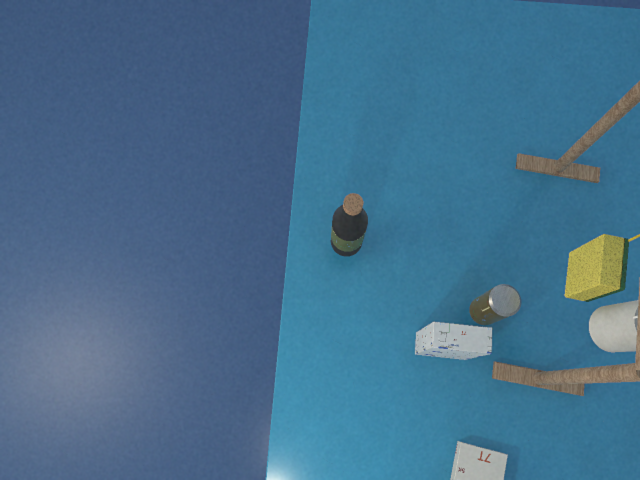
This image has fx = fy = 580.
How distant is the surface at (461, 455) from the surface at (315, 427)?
~252 mm
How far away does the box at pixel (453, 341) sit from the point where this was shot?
~887 mm
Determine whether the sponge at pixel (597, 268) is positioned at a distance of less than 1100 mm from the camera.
Yep
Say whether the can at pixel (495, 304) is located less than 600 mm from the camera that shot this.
Nope
